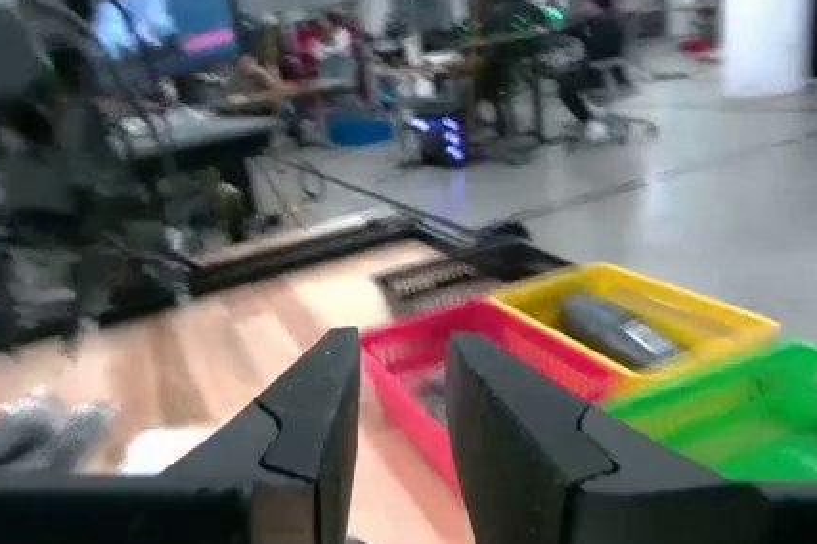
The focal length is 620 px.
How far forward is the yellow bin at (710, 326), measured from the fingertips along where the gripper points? 272 mm
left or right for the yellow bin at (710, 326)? Right
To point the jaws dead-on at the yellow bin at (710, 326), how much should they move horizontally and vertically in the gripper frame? 233 mm to the right, then 142 mm down
